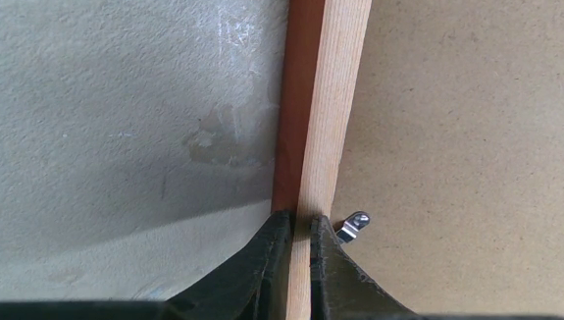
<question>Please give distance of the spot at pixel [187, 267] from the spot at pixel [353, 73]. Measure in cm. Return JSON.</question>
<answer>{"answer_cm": 9.5}</answer>
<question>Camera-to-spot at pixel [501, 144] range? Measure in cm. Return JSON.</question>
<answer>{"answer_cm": 16.1}</answer>
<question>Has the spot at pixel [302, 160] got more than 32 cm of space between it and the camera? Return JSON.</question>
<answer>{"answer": false}</answer>
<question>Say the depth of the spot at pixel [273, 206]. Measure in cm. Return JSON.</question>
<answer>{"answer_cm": 15.9}</answer>
